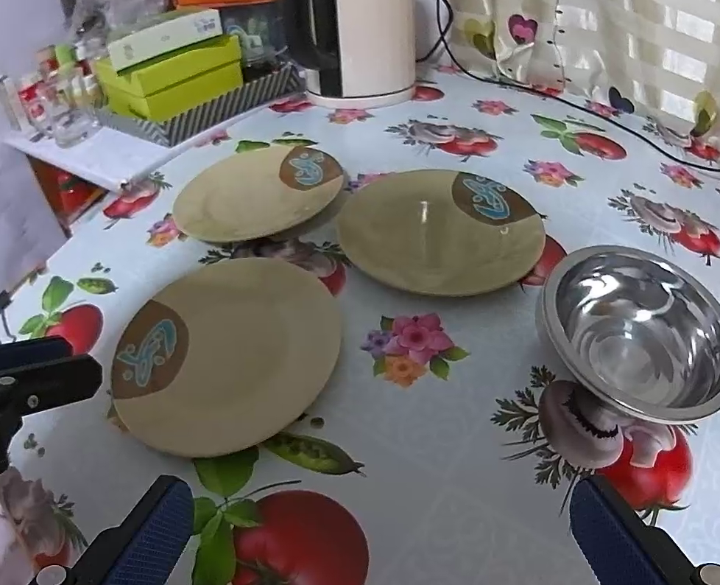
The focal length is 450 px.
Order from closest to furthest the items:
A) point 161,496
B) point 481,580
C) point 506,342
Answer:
point 161,496
point 481,580
point 506,342

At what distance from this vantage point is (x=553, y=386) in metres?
0.233

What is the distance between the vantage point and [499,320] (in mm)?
271

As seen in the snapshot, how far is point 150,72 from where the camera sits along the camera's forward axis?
475 millimetres

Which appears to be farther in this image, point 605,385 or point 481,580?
point 605,385

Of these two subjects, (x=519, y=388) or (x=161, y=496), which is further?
(x=519, y=388)

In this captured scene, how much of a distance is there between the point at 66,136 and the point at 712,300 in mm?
832

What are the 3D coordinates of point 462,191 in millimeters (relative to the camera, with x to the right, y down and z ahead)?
(82, -82, 353)

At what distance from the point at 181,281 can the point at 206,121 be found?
318 millimetres

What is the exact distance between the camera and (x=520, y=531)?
0.179 meters

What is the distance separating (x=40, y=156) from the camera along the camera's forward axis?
0.632 m

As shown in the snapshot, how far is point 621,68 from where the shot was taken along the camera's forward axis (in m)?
0.473

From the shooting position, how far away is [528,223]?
31.2 centimetres

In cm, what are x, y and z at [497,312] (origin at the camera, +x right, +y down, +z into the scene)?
(8.6, 1.1, 27.7)

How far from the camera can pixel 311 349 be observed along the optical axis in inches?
10.04

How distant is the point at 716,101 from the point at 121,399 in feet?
2.254

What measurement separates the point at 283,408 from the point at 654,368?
22.3cm

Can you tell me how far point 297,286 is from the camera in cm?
28.9

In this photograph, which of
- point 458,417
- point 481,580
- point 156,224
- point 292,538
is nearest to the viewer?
point 481,580

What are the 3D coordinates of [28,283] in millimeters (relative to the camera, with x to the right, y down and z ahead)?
(-321, -20, 354)

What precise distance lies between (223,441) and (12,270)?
1.124 meters

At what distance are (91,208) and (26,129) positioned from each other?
0.874 ft

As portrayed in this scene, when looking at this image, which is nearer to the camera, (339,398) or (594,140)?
(339,398)
